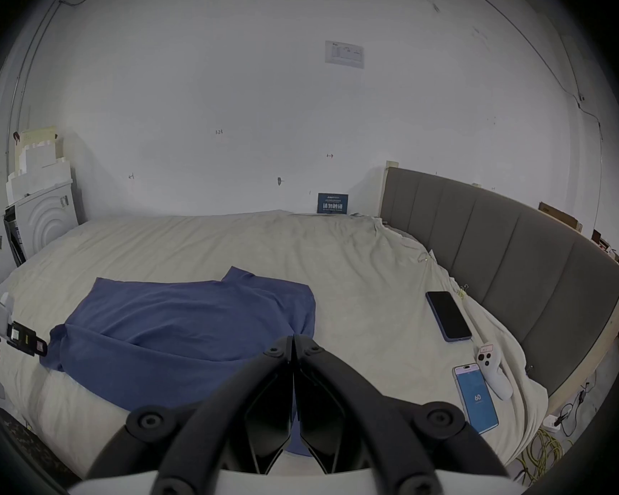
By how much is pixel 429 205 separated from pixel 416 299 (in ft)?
1.27

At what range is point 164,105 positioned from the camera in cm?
77.4

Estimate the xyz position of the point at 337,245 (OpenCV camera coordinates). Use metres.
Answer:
(0.098, -0.006, 0.720)

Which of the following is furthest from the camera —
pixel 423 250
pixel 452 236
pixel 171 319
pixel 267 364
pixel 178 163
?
pixel 178 163

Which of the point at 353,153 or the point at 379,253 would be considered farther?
the point at 353,153

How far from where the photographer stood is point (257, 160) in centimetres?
101.1

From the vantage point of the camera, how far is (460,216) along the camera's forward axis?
506 millimetres

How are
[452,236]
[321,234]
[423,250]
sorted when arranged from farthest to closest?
[321,234], [423,250], [452,236]

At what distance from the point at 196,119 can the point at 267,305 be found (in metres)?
1.08

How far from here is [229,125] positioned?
2.976 feet

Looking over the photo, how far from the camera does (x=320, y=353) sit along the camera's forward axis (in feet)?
0.27

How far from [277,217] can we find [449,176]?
3.935ft

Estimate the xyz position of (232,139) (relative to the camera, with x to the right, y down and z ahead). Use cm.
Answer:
(-40.6, -58.4, 94.4)

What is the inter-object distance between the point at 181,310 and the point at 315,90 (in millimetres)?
1144

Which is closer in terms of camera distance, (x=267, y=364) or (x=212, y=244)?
(x=267, y=364)

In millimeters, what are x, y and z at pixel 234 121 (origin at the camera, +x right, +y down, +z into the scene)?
(-389, -676, 901)

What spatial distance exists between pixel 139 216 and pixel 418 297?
1458 mm

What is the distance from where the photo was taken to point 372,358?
1.063 feet

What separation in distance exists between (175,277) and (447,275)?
0.78 meters

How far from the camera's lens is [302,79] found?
0.84 m

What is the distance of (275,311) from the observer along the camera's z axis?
394 millimetres

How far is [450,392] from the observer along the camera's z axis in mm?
241
